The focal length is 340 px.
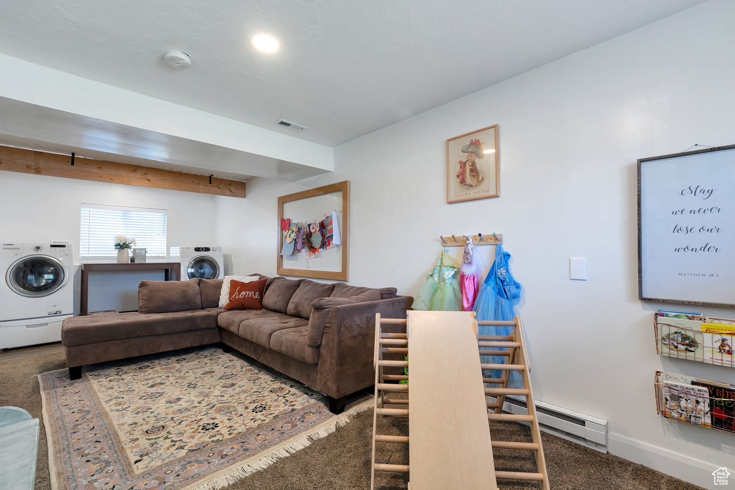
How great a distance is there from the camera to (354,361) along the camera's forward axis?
8.40 feet

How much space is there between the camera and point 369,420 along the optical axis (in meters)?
2.34

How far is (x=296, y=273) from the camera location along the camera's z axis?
448cm

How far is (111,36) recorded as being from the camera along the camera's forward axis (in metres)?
2.00

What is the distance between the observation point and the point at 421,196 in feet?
10.1

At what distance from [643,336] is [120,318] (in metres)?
4.44

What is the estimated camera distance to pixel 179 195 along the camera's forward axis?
239 inches

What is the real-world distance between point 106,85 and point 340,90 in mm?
1767

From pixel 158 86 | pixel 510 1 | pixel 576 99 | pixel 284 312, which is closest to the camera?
pixel 510 1

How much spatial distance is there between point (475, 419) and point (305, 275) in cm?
303

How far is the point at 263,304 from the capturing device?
14.0ft

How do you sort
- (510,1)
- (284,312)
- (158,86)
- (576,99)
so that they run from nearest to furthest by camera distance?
(510,1) → (576,99) → (158,86) → (284,312)

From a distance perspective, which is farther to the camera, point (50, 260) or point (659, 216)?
point (50, 260)

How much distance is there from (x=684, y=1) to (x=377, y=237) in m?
2.61

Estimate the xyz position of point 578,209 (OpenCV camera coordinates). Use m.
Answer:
(1.35, -0.23, 2.15)

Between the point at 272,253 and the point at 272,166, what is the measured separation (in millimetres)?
1668

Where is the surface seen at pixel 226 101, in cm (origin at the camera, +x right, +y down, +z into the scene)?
(-118, -121, 283)

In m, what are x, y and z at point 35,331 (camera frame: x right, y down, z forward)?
(-4.08, 1.06, 4.13)

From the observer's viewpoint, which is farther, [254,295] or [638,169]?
[254,295]

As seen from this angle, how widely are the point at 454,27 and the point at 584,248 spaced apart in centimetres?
155

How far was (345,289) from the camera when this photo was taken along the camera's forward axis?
3.48 meters

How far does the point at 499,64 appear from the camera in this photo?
2324mm

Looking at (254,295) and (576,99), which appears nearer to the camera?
(576,99)
